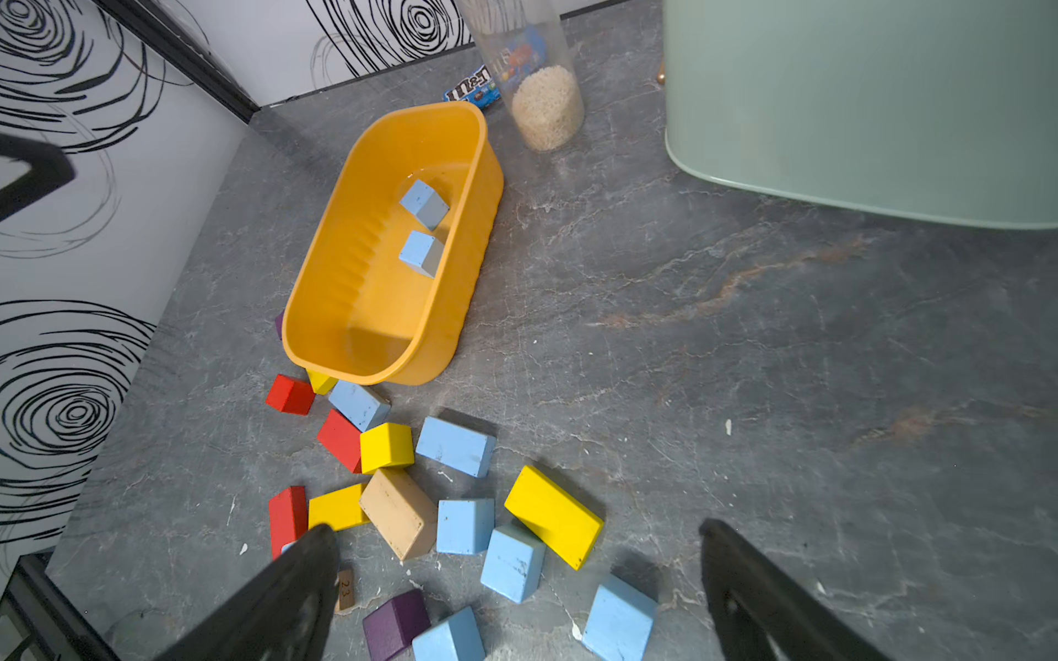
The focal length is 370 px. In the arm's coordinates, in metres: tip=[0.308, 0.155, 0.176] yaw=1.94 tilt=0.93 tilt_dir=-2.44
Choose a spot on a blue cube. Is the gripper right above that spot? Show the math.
Blue cube: pixel (464, 517)
Where the gripper would land: (622, 513)
Offset right in the image ≈ -0.099 m
Offset up in the image ≈ -0.004 m
Image right, in the arm's axes = (cos(yaw), sin(yaw)) = (cos(1.94), sin(1.94)) = (-0.361, 0.933)
Image up, in the arm's axes = (-sin(yaw), cos(yaw)) = (-0.933, -0.361)
Move = offset right * image right + offset up * image up = -0.099 * (-0.361, 0.933) + (-0.004) * (-0.933, -0.361) = (0.039, -0.091) m
Goal = tip + move = (0.308, 0.155) + (0.039, -0.091) = (0.347, 0.064) m
Distance to move = sqrt(0.039^2 + (-0.091)^2) = 0.099 m
Lined up (within 0.02 m)? 0.099 >= 0.02, so no
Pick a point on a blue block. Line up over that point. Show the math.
Blue block: pixel (619, 627)
Where the gripper would land: (622, 513)
Offset right in the image ≈ -0.002 m
Offset up in the image ≈ -0.051 m
Image right, in the arm's axes = (cos(yaw), sin(yaw)) = (cos(1.94), sin(1.94)) = (-0.361, 0.933)
Image up, in the arm's axes = (-sin(yaw), cos(yaw)) = (-0.933, -0.361)
Move = offset right * image right + offset up * image up = -0.002 * (-0.361, 0.933) + (-0.051) * (-0.933, -0.361) = (0.048, 0.017) m
Goal = tip + move = (0.308, 0.155) + (0.048, 0.017) = (0.356, 0.172) m
Distance to move = sqrt(0.048^2 + 0.017^2) = 0.051 m
Lined up to begin with (within 0.02 m)? 0.051 >= 0.02, so no
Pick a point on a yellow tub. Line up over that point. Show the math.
Yellow tub: pixel (372, 320)
Where the gripper would land: (622, 513)
Offset right in the image ≈ -0.233 m
Offset up in the image ≈ 0.161 m
Image right, in the arm's axes = (cos(yaw), sin(yaw)) = (cos(1.94), sin(1.94)) = (-0.361, 0.933)
Image up, in the arm's axes = (-sin(yaw), cos(yaw)) = (-0.933, -0.361)
Move = offset right * image right + offset up * image up = -0.233 * (-0.361, 0.933) + 0.161 * (-0.933, -0.361) = (-0.066, -0.276) m
Goal = tip + move = (0.308, 0.155) + (-0.066, -0.276) = (0.242, -0.121) m
Distance to move = sqrt((-0.066)^2 + (-0.276)^2) = 0.284 m
Lined up to begin with (within 0.02 m)? 0.284 >= 0.02, so no
